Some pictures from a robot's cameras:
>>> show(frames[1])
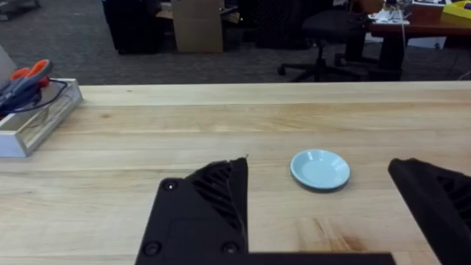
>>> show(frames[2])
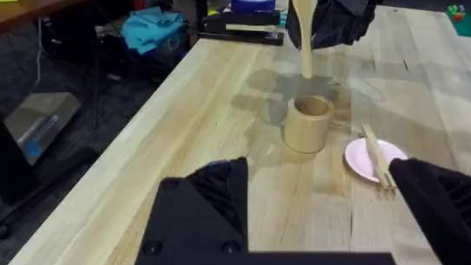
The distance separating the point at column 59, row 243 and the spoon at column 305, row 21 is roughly 0.33m.
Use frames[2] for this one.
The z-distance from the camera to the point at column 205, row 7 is 1.68m.
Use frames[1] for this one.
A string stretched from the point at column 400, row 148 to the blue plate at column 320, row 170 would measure 0.14m.
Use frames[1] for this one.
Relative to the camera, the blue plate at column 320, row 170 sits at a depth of 0.43m.
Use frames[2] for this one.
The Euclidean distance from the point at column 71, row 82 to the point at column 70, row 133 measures 0.54m.
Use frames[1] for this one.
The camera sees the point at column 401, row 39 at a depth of 1.40m.
